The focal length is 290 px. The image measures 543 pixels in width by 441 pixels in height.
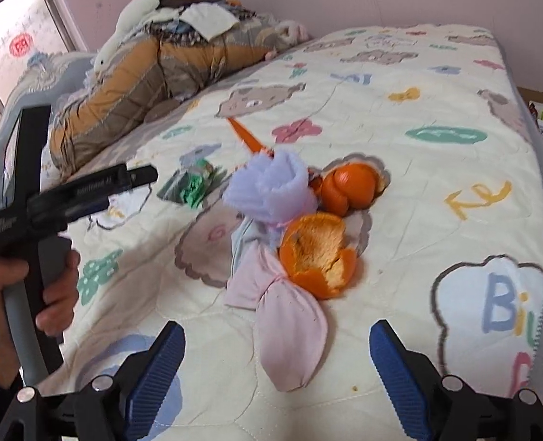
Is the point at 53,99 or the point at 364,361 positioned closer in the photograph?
the point at 364,361

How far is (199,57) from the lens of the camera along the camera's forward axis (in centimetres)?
112.6

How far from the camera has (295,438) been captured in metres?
0.131

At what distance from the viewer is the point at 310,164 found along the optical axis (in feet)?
1.144

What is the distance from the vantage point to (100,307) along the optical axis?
0.279m

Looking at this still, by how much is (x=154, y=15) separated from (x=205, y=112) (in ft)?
3.099

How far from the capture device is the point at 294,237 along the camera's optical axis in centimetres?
21.8

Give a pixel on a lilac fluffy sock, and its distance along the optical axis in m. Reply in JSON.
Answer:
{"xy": [271, 185], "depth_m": 0.215}

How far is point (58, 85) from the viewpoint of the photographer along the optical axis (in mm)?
1390

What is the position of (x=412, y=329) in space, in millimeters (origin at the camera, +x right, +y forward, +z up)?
(88, 157, -67)

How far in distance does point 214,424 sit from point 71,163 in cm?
124.1

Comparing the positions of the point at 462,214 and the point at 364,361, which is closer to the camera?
the point at 364,361

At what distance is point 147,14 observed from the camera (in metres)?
1.145

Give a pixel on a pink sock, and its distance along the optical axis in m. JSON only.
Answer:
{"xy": [284, 318], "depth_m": 0.178}

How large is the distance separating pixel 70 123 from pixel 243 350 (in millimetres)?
1272

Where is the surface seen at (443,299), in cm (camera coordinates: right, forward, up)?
(11.3, 16.2, -5.0)

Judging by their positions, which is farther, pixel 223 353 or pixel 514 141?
pixel 514 141

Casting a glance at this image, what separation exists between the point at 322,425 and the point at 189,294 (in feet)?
0.551

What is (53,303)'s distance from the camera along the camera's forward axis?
0.592ft
